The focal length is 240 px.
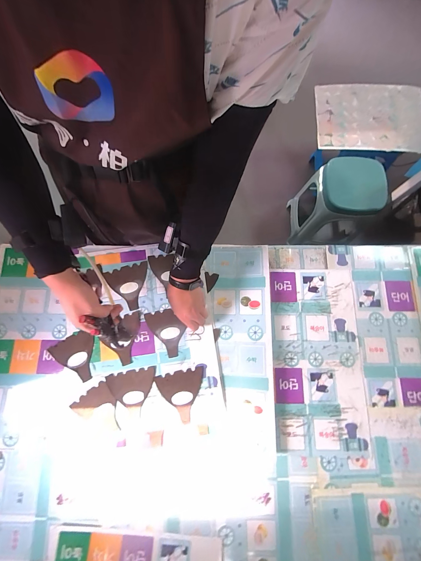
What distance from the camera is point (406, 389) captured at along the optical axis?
611mm

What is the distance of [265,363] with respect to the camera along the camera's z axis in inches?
23.29

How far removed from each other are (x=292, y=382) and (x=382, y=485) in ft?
0.988

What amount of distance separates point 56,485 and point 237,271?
67.8cm

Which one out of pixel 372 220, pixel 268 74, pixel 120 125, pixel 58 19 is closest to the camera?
pixel 58 19

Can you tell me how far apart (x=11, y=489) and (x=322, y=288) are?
922mm

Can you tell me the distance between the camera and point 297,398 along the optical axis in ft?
1.975

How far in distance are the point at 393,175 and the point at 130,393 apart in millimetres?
1748

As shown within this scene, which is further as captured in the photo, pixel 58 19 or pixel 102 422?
pixel 102 422

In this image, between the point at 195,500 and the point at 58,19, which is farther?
the point at 195,500

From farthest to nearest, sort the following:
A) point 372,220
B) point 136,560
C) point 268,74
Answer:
point 372,220 > point 136,560 > point 268,74

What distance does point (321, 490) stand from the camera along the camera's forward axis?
0.551 meters

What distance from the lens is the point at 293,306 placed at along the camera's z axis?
0.655 metres

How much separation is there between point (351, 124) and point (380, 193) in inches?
15.73

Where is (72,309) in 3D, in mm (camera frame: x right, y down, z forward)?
(-241, 50, 412)

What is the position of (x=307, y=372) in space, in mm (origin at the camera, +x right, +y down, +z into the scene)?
(254, 242, 617)

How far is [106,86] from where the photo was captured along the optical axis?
0.237 metres

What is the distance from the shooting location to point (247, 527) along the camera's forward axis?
1.763ft

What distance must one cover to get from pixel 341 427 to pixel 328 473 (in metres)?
0.106

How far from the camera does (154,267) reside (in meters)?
0.664

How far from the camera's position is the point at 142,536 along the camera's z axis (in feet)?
1.741

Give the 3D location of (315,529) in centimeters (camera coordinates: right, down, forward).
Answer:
(24.0, 56.9, 53.6)
